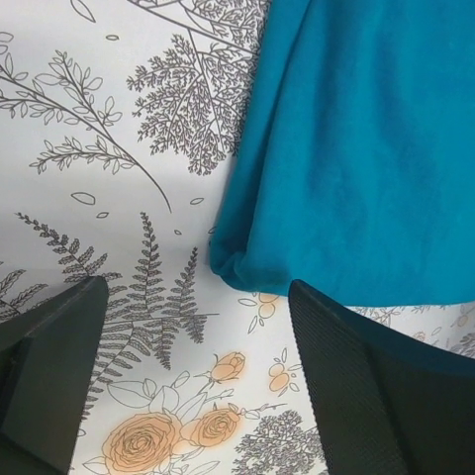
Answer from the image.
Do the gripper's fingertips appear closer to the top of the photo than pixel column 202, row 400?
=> Yes.
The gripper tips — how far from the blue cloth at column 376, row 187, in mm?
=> 86 millimeters.
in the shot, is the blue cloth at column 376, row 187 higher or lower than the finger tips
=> Higher.
